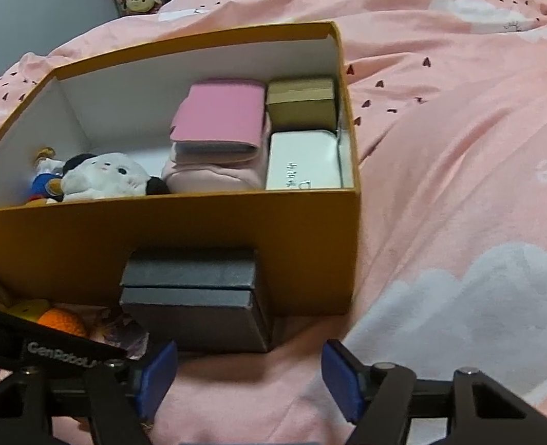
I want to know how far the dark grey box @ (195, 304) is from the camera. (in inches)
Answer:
The dark grey box @ (195, 304) sits about 7.1 inches away.
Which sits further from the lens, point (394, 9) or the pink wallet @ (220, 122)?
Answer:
It's point (394, 9).
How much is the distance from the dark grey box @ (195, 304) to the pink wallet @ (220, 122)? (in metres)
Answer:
roughly 0.166 metres
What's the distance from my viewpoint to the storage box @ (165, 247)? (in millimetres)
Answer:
I'd estimate 201 millimetres.
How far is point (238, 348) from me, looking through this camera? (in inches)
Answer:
Roughly 8.6 inches.
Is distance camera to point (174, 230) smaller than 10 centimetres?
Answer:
no
